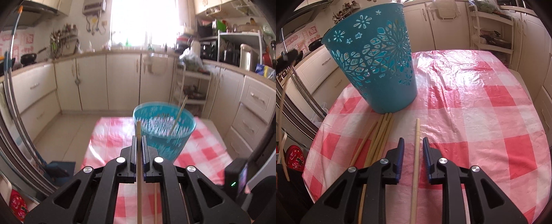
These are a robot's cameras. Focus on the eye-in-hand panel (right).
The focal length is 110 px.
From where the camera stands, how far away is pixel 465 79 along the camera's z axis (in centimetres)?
19.0

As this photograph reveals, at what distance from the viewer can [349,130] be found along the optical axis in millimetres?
178

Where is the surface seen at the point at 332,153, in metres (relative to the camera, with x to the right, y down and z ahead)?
(-0.154, 0.073, 0.149)

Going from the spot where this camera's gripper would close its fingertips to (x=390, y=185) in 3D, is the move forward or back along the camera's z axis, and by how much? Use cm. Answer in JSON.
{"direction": "back", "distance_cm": 2.6}

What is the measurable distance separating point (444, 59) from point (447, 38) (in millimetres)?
818

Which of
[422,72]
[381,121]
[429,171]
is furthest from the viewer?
[422,72]

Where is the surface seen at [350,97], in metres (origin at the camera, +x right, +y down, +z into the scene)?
(-0.177, -0.050, 0.256)

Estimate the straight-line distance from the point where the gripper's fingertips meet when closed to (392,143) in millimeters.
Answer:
33

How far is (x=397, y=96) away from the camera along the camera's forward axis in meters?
0.158

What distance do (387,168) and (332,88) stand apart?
132.1 centimetres

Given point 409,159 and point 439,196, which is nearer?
point 439,196

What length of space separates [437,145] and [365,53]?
0.446ft

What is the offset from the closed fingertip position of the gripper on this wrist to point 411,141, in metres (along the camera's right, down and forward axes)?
(-0.004, -0.002, 0.008)

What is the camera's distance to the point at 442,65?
246mm

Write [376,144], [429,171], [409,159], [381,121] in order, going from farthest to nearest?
[381,121], [376,144], [409,159], [429,171]

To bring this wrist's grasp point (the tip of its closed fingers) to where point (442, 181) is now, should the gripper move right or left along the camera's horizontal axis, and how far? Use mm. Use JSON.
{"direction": "right", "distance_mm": 20}

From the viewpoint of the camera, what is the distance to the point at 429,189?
3.64 inches

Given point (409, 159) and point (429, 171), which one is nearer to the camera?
point (429, 171)

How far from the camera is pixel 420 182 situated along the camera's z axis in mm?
100

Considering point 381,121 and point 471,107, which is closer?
point 471,107

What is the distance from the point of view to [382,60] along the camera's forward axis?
10.7cm

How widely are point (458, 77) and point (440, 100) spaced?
0.081 metres

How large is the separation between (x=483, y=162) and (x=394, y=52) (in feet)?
0.544

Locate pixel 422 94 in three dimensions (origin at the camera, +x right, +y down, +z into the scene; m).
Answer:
(0.016, -0.038, 0.191)

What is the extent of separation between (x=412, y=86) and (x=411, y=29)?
1009 mm

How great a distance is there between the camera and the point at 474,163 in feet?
0.315

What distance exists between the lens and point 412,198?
89 mm
